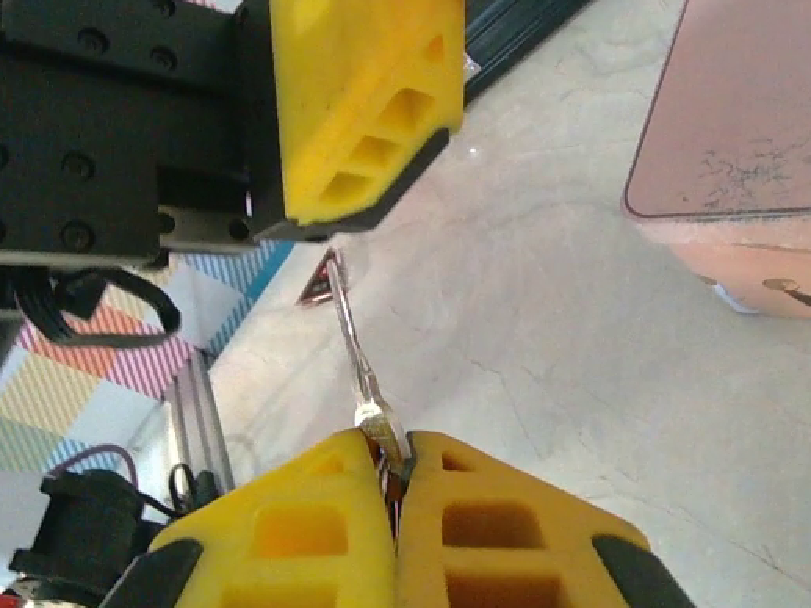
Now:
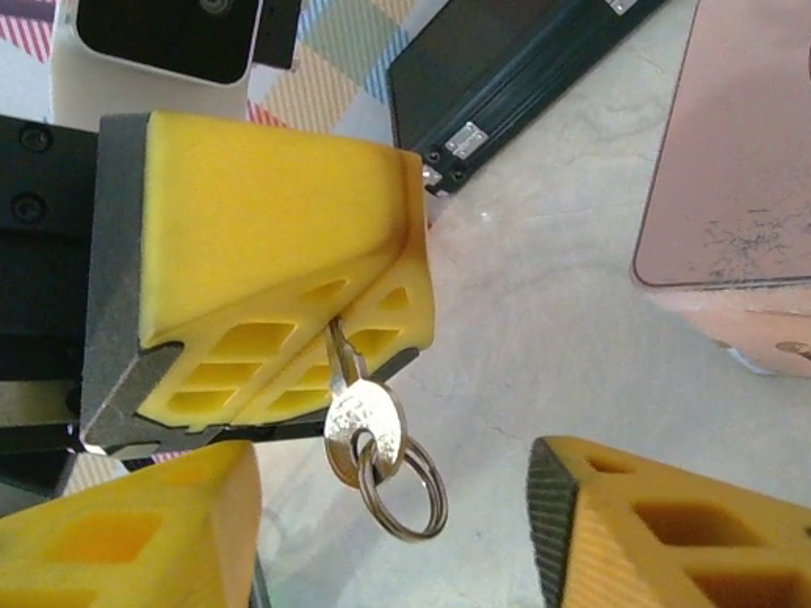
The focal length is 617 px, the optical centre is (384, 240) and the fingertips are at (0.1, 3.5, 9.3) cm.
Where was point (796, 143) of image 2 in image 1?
[804, 70]
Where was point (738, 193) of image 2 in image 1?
[739, 122]
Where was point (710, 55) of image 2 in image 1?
out of view
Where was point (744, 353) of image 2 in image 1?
[729, 290]
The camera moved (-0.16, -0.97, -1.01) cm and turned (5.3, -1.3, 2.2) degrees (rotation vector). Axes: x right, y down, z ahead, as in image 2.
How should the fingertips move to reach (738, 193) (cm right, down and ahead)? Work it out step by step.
Match in image 1: (739, 122)
Lens distortion: small
Corrected for the turn = (739, 122) rotated by (-5.3, 1.3, -2.2) degrees = (749, 165)
Disparity in y = 165 − 193 = -28 px
Pixels from centre = 165 − 240 = -75 px
Depth = (focal length × move down − pixels from centre × move ahead) / disparity = (617 × (-0.97) − (-75) × (-1.01)) / (-28) = (-598.49 − 75.75) / (-28) = -674.24 / (-28) = 24.1 cm
Right of the camera ≈ 14.0 cm
Down from the camera ≈ -1.8 cm
From the fingertips = (right, down, depth) − fingertips = (14.0, -1.8, 24.1) − (0.1, 3.5, 9.3) = (13.9, -5.3, 14.8) cm
Between the fingers? no
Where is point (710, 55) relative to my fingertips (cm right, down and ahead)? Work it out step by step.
Match in image 1: out of view, so can't triangulate
Estimated depth ≈ 28.0 cm
Right of the camera = (x − centre x) × depth / focal length = (710 − 384) × 28.0 / 617 = 14.8 cm
Down from the camera = (y − centre y) × depth / focal length = (55 − 240) × 28.0 / 617 = -8.4 cm
From the fingertips = (right, down, depth) − fingertips = (14.8, -8.4, 28.0) − (0.1, 3.5, 9.3) = (14.7, -11.9, 18.7) cm
Between the fingers? no
